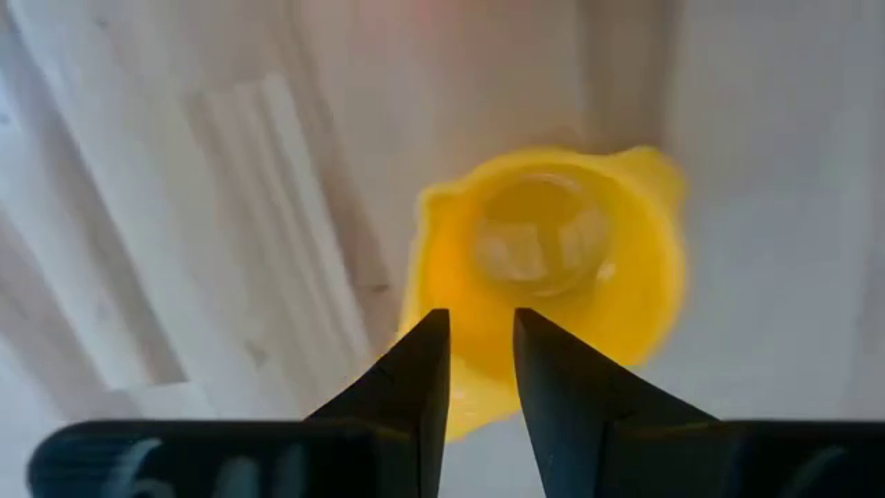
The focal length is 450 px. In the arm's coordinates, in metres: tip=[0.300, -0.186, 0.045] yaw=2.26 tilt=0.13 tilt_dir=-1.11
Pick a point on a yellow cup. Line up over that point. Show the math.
Yellow cup: pixel (548, 235)
Spot straight below the gripper: (493, 261)
Error right in the picture: about 0.018 m
Error up in the picture: about 0.010 m
Picture right, in the arm's axes = (cos(yaw), sin(yaw)) = (cos(2.26), sin(2.26)) = (-0.636, 0.772)
Picture up, in the arm's axes = (-sin(yaw), cos(yaw)) = (-0.772, -0.636)
Move = error right * picture right + error up * picture up = 0.018 * (-0.636, 0.772) + 0.010 * (-0.772, -0.636) = (-0.019, 0.008) m
New position = tip + move = (0.300, -0.186) + (-0.019, 0.008) = (0.281, -0.178) m
Length of the move = sqrt((-0.019)^2 + 0.008^2) = 0.021 m
Lined up to begin with (within 0.02 m)? 0.021 >= 0.02, so no
